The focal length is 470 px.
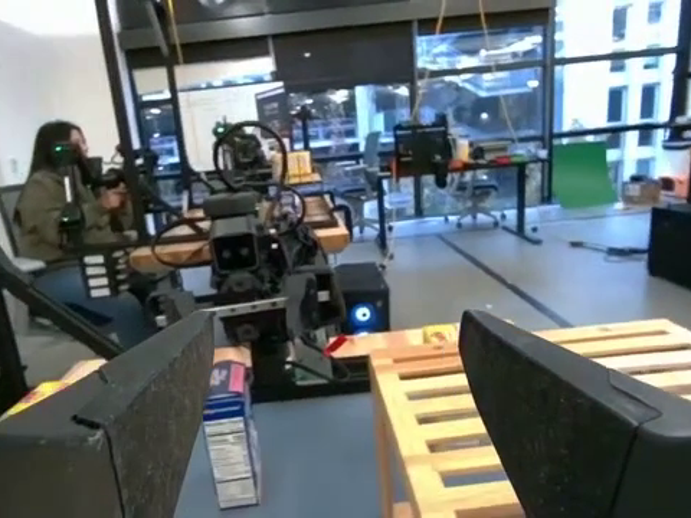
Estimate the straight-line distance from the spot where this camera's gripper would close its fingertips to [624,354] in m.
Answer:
0.34

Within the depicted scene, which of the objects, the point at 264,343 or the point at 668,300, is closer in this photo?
the point at 264,343

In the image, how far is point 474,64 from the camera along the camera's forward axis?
4.66 metres

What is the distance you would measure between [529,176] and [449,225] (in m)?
0.99

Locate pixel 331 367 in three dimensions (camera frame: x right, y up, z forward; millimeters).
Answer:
(-21, -154, 667)

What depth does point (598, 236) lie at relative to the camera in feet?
14.40

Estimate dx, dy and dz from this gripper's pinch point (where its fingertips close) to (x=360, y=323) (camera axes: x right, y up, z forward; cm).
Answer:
(6.2, -27.4, 205.4)

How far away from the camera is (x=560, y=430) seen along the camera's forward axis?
2.96 inches

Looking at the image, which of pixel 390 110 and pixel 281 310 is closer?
pixel 281 310

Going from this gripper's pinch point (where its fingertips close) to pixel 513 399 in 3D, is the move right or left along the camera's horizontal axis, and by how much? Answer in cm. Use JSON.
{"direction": "right", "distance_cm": 3.0}

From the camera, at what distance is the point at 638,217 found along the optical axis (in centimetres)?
487.0

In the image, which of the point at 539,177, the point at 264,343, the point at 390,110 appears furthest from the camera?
the point at 539,177

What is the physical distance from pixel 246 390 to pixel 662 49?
19.118ft

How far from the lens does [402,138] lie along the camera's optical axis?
4.04 metres

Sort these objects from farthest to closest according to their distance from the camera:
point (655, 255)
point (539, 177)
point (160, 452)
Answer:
point (539, 177) → point (655, 255) → point (160, 452)

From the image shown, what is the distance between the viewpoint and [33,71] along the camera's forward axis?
136.85 inches

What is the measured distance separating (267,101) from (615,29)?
3748 mm

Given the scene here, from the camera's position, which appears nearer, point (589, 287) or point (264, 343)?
point (264, 343)

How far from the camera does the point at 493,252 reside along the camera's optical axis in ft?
13.73

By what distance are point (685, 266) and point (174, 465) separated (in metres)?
3.72

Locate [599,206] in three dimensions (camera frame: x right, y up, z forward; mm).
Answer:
(2703, 565, 5260)

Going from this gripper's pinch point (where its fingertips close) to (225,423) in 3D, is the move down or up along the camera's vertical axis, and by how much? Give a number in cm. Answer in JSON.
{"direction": "down", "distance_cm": 13.6}

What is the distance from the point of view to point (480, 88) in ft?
15.49

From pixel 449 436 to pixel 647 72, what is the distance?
5806 millimetres

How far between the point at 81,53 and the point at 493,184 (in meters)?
4.02

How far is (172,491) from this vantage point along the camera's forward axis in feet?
0.26

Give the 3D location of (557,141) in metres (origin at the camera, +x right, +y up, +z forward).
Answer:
(2.189, 1.221, 5.060)
